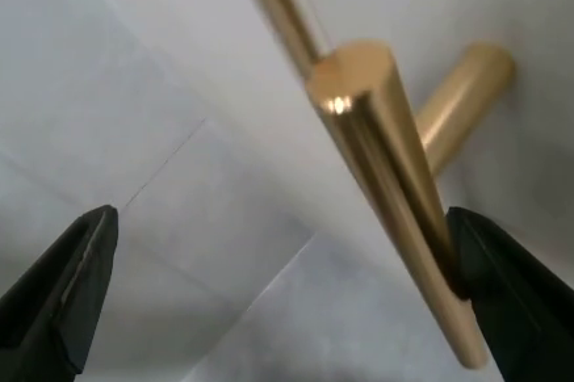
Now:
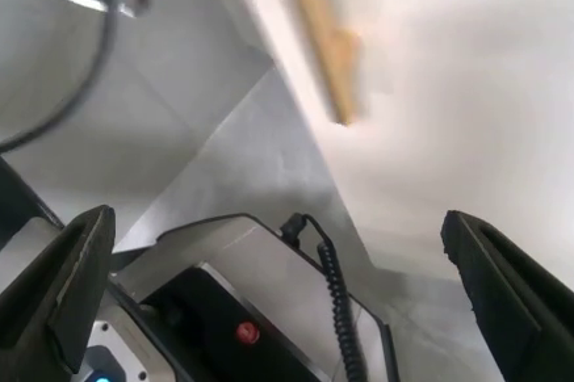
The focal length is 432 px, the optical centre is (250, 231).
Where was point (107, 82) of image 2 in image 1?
[140, 265]
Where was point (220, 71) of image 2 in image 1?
[262, 234]
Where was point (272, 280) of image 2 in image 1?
out of view
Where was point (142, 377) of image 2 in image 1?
out of view
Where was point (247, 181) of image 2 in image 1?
[289, 364]
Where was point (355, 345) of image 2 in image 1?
out of view
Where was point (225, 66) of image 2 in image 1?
[267, 228]
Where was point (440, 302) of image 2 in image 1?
out of view
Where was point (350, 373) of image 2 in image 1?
out of view
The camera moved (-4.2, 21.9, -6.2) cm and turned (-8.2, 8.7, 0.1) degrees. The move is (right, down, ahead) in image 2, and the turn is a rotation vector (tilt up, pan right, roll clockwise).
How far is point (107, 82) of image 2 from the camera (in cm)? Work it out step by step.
Same point in image 1: (140, 265)
Lens distortion: small
Corrected for the turn = (140, 265) rotated by (8.2, -8.7, -0.1) degrees = (67, 203)
Disparity in y = 203 - 82 = 121 px
Pixels from centre = 203 - 231 = -28 px
Depth = (focal length × move down - pixels from centre × move ahead) / disparity = (432 × 21.9 - (-28) × (-6.2)) / 121 = (9460.8 - 173.6) / 121 = 9287.2 / 121 = 76.8 cm
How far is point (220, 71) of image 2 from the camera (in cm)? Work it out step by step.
Same point in image 1: (262, 234)
Lens distortion: small
Corrected for the turn = (262, 234) rotated by (8.2, -8.7, -0.1) degrees = (196, 172)
Disparity in y = 172 - 71 = 101 px
Pixels from centre = 172 - 231 = -59 px
Depth = (focal length × move down - pixels from centre × move ahead) / disparity = (432 × 21.9 - (-59) × (-6.2)) / 101 = (9460.8 - 365.8) / 101 = 9095 / 101 = 90.0 cm
